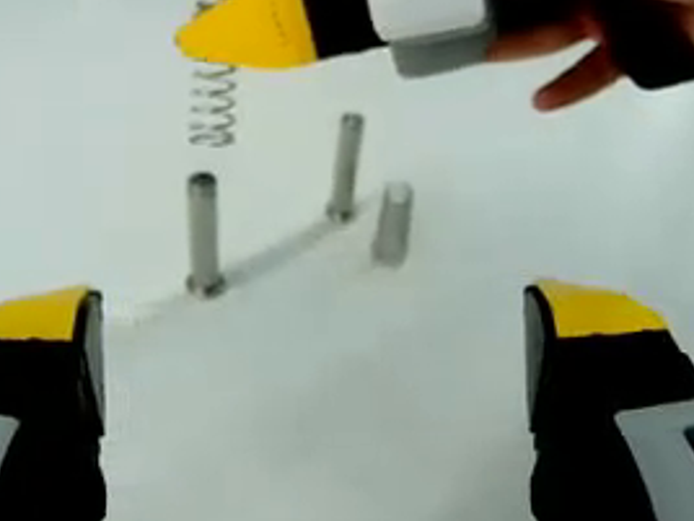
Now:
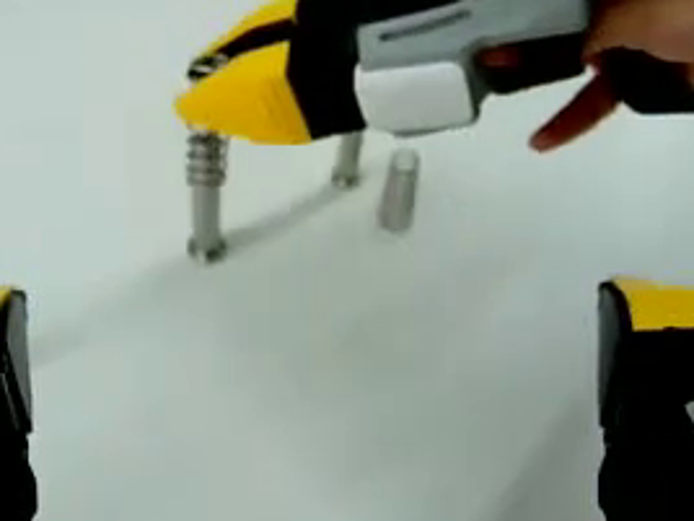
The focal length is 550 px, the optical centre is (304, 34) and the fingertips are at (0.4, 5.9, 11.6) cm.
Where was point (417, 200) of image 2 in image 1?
[411, 232]
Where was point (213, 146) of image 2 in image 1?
[210, 186]
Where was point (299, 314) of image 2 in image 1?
[295, 347]
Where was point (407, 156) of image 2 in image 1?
[401, 189]
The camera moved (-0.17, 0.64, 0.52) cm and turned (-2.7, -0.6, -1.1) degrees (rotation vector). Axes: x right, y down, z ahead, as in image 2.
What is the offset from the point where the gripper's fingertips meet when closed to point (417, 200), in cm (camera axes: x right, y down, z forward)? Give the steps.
In image 1: (411, 232)
Lens distortion: small
With the camera's turn undone = (411, 232) rotated by (2.7, 0.6, 1.1) degrees = (412, 206)
Shift in y = 206 - 200 = 6 px, too small to triangulate
Depth by eye: about 26.6 cm
Right of the camera: about 5.7 cm
Down from the camera: about 8.4 cm
Offset = (right, down, depth) - fingertips = (5.7, 8.4, 26.6) - (0.4, 5.9, 11.6) = (5.3, 2.5, 15.0) cm
Between the fingers? no
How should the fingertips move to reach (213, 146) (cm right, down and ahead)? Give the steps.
In image 1: (210, 186)
Lens distortion: too large to triangulate
Depth by eye: about 19.8 cm
Right of the camera = (x - centre x) * depth / focal length = (213 - 304) * 19.8 / 550 = -3.3 cm
Down from the camera = (y - centre y) * depth / focal length = (146 - 34) * 19.8 / 550 = 4.0 cm
Offset = (right, down, depth) - fingertips = (-3.3, 4.0, 19.8) - (0.4, 5.9, 11.6) = (-3.7, -1.9, 8.2) cm
Between the fingers? no
